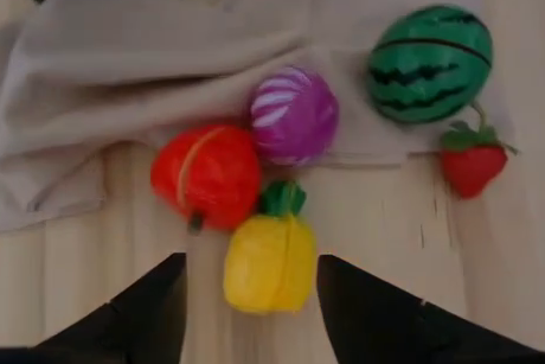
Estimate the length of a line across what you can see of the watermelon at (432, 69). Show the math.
Actual span ~ 5.8 cm
Opposite edges: (389, 26), (468, 105)
Span in the image = sqrt((468 - 389)**2 + (105 - 26)**2) = 112 px
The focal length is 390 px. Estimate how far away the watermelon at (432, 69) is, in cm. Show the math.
Depth = focal length * actual span / span in the image = 390 * 5.8 / 112 = 20.2 cm
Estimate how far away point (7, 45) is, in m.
0.233
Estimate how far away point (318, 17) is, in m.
0.247
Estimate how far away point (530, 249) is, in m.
0.224
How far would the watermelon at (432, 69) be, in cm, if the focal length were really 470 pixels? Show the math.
Depth = focal length * actual span / span in the image = 470 * 5.8 / 112 = 24.3 cm
